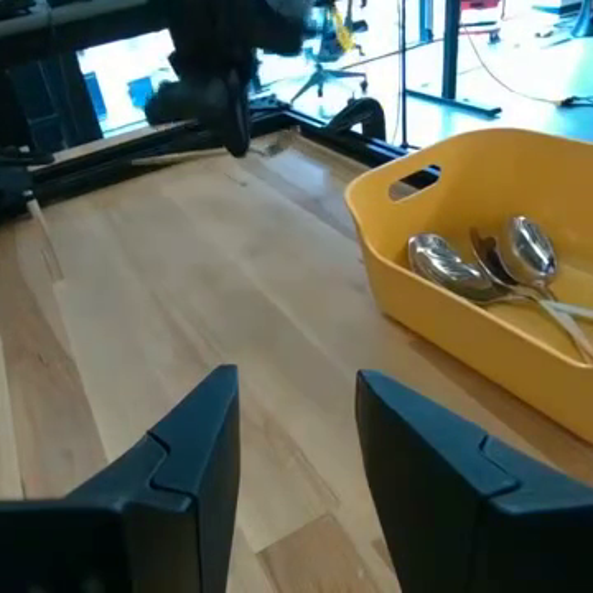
Figure out the distance from the fingertips to the yellow-orange tray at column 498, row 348. Give it in mm. Leave out the unit. -> 174
